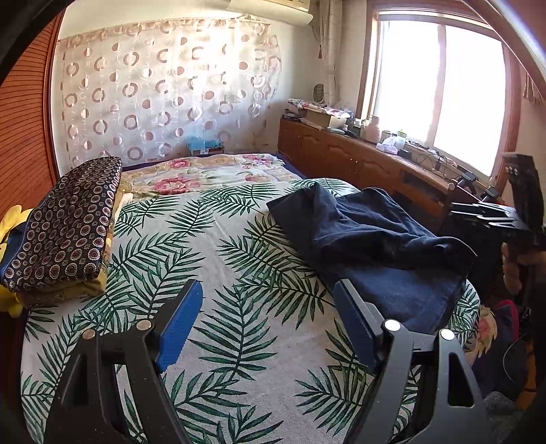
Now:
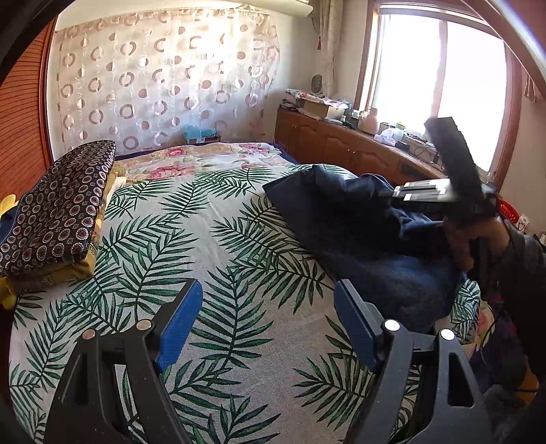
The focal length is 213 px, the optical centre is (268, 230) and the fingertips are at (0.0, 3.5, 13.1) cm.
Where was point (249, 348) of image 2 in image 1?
[255, 361]
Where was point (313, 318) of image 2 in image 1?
[314, 333]
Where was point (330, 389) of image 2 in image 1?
[330, 399]
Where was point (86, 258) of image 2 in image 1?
[98, 276]
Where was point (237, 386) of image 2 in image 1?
[244, 396]
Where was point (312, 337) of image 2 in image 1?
[313, 351]
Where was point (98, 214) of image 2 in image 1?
[108, 233]
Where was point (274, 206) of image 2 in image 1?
[278, 224]
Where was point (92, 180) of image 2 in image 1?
[100, 200]
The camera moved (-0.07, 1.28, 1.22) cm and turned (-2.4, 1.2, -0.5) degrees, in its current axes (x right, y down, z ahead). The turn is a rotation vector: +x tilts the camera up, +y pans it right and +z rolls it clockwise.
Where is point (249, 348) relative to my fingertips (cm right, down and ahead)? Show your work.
In image 1: (255, 361)
Lens distortion: too large to triangulate
Estimated depth: about 15.0 cm
Right of the camera: about -1.5 cm
Down from the camera: about 9.4 cm
Offset = (right, down, depth) - fingertips = (-1.5, 9.4, 15.0) - (0.0, 3.5, 13.1) = (-1.5, 5.9, 1.9) cm
Between the fingers? no
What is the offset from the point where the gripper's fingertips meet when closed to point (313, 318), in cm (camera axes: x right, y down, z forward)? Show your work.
In image 1: (314, 333)
Lens distortion: too large to triangulate
Estimated depth: about 18.0 cm
Right of the camera: about 4.2 cm
Down from the camera: about 8.1 cm
Offset = (right, down, depth) - fingertips = (4.2, 8.1, 18.0) - (0.0, 3.5, 13.1) = (4.2, 4.6, 4.9) cm
Between the fingers? no
